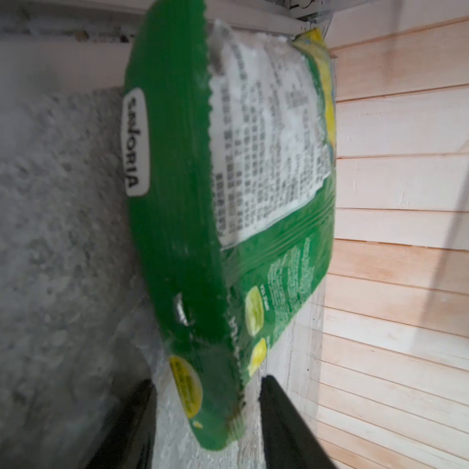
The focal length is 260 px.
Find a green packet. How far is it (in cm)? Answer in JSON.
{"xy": [229, 104], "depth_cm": 6.3}
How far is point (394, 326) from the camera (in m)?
0.445
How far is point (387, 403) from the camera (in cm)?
53.1
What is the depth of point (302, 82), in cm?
8.8
